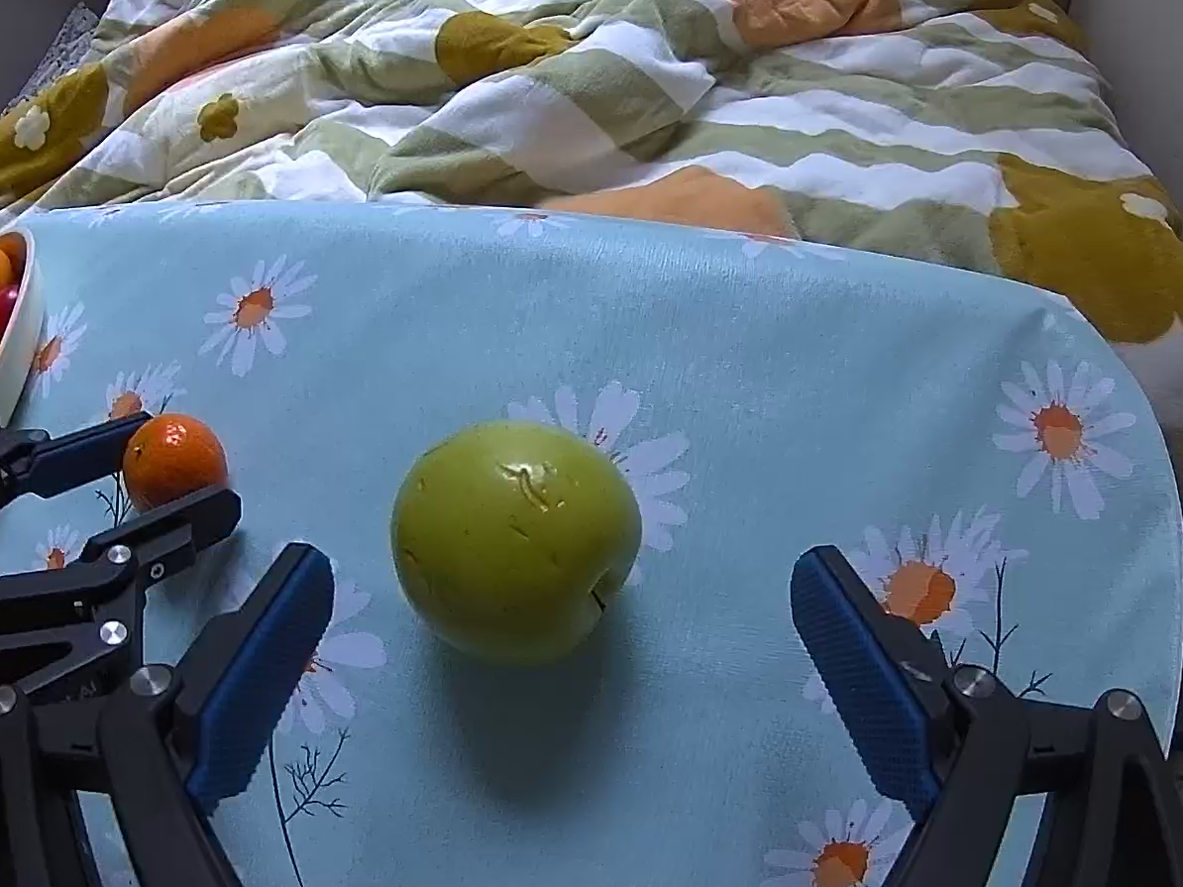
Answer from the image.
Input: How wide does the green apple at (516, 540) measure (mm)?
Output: 50
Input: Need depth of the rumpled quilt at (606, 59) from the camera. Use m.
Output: 0.452
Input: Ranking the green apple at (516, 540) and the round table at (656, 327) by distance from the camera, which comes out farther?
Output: round table
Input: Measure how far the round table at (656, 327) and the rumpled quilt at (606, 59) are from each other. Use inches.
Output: 14.5
